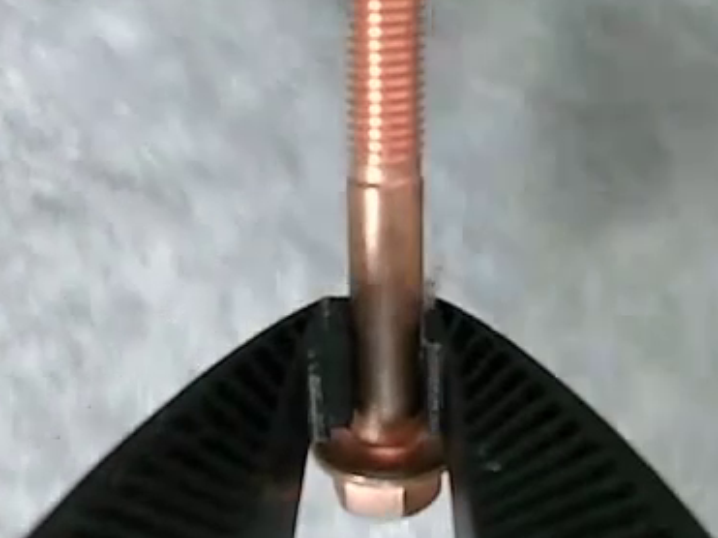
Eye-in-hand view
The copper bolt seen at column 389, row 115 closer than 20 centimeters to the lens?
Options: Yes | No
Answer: Yes
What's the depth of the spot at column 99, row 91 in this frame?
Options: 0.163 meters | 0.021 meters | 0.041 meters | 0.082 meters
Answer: 0.163 meters
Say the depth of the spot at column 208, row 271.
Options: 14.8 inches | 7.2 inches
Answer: 7.2 inches
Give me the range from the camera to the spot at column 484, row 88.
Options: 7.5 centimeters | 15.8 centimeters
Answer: 15.8 centimeters
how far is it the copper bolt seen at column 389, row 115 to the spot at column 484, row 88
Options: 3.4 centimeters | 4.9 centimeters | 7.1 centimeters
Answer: 4.9 centimeters
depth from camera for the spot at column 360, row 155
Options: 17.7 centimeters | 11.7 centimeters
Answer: 11.7 centimeters
